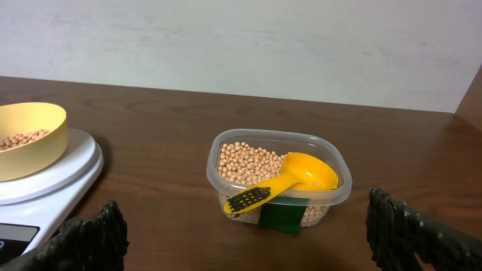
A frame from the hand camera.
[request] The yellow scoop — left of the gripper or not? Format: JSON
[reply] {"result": false}
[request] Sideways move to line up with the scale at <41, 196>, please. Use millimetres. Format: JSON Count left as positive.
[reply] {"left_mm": 223}
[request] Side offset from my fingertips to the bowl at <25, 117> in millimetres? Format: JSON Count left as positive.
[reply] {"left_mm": 284}
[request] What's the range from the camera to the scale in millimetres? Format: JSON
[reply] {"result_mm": 271}
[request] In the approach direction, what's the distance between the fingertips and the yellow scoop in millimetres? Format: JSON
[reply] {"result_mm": 178}
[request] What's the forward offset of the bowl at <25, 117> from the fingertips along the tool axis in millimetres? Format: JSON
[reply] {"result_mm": 228}
